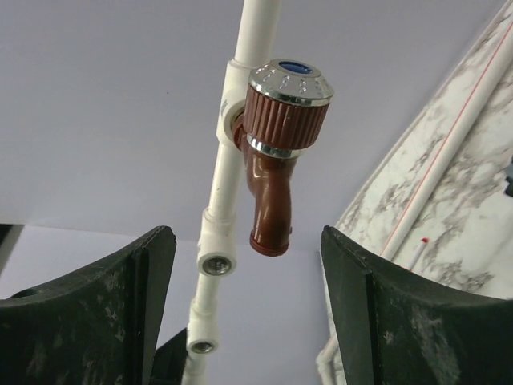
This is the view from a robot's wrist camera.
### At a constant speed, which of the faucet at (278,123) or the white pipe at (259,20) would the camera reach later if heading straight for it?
the white pipe

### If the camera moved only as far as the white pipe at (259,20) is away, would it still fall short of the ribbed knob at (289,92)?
no

